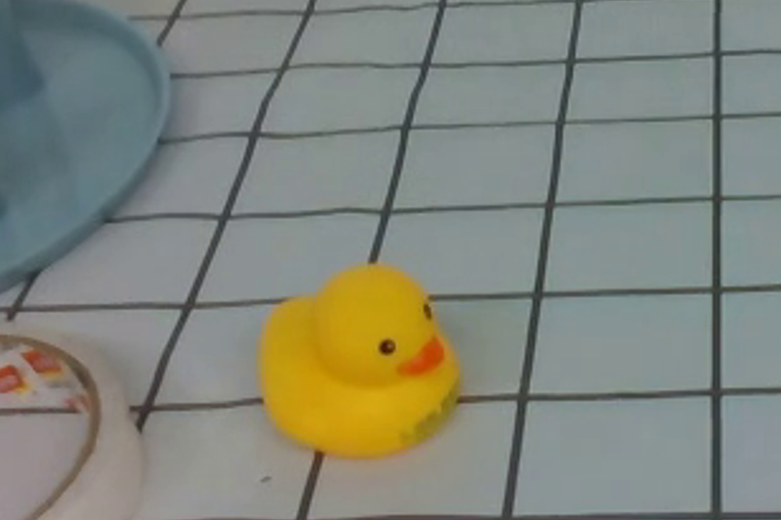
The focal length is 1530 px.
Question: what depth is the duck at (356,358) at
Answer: roughly 328 millimetres

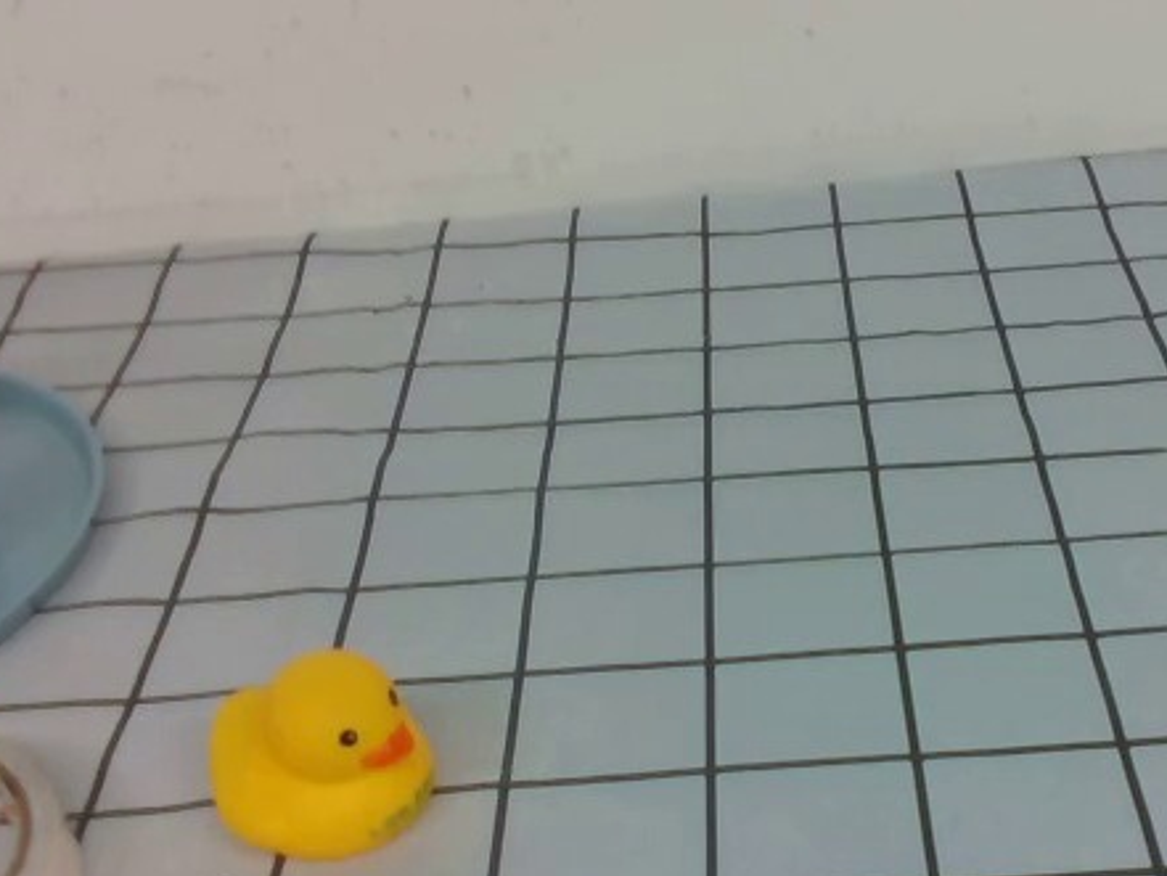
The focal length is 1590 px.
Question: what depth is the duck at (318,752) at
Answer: roughly 317 millimetres

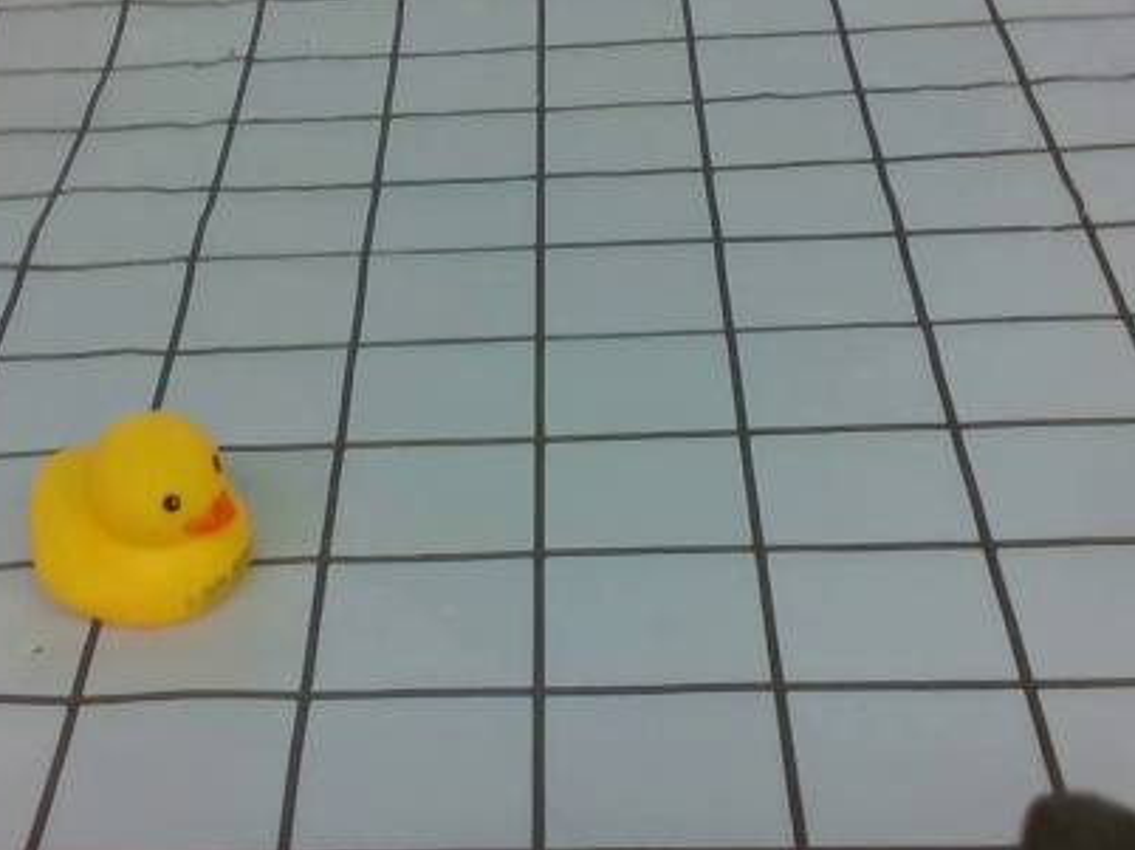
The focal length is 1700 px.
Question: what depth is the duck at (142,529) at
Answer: roughly 328 millimetres

